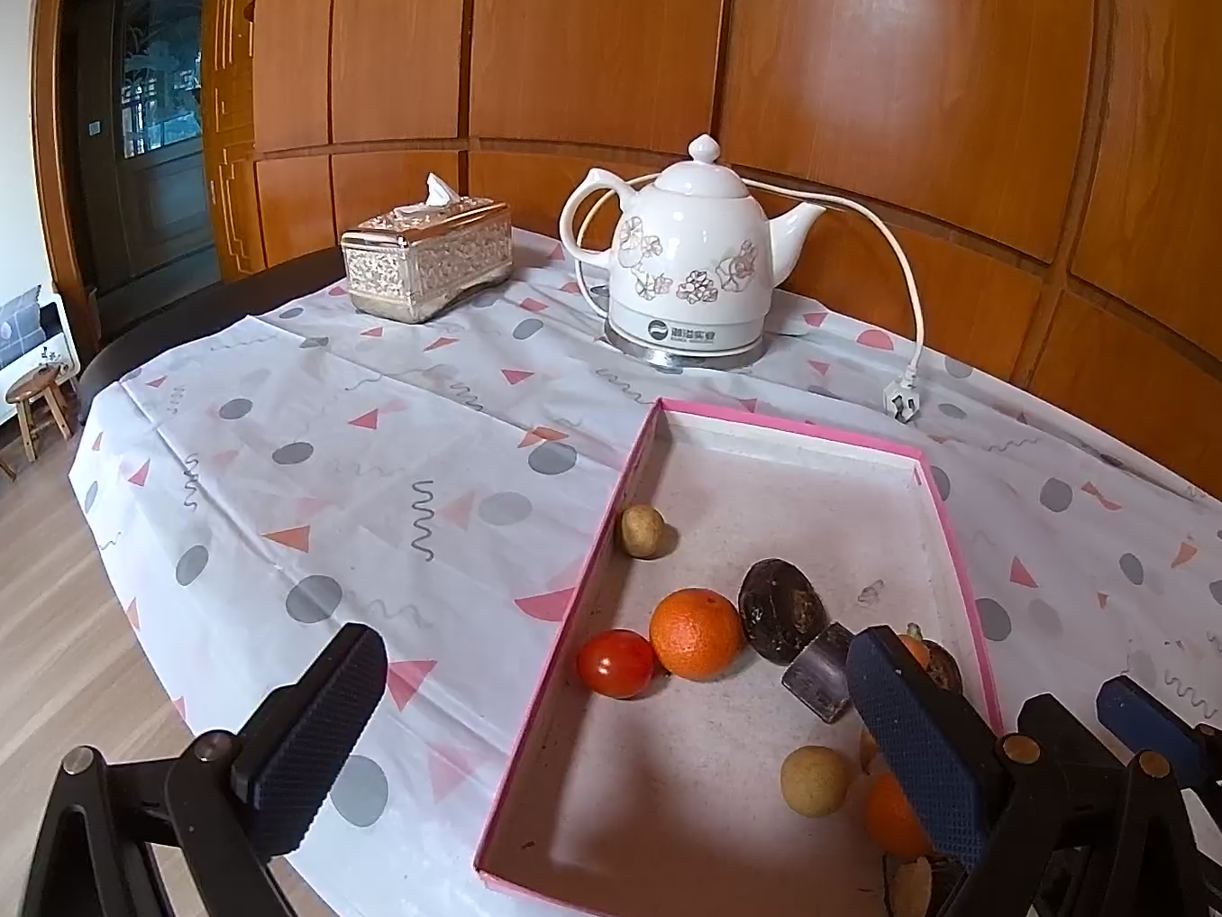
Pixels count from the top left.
1. I'd like to know the width of the red tomato at <615, 663>.
0.029 m
2. From the camera, how far is the white floral kettle at <687, 260>?
0.411 m
3. For my depth test, please say which of the red tomato at <615, 663> and the pink-rimmed tray at <654, 465> is the farther object.
The pink-rimmed tray
4. Straight-line distance, the pink-rimmed tray at <654, 465> to the silver tissue box at <426, 260>?
0.327 m
5. I want to know how far the white floral kettle at <687, 260> is from the red tomato at <615, 663>.
0.320 m
